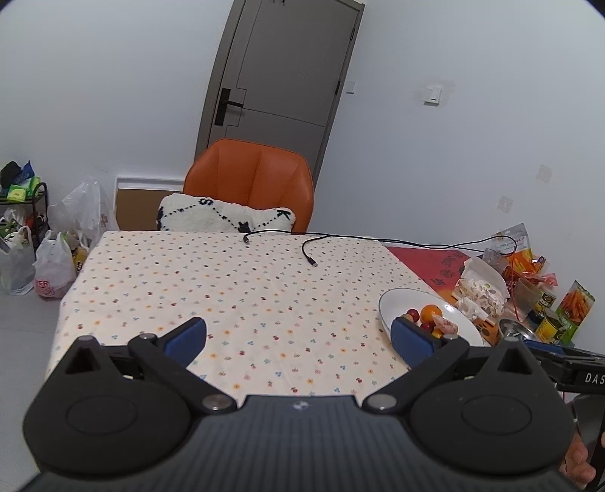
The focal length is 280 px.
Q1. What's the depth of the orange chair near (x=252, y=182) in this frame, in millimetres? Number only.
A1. 1023

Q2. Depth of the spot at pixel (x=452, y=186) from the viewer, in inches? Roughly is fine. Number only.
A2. 41

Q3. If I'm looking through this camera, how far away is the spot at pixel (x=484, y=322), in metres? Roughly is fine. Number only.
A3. 0.53

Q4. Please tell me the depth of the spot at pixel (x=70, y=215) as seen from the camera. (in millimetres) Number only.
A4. 1140

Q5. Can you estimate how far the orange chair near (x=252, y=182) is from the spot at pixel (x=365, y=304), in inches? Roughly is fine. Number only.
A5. 28

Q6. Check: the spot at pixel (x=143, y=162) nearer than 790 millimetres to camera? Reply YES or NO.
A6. NO.

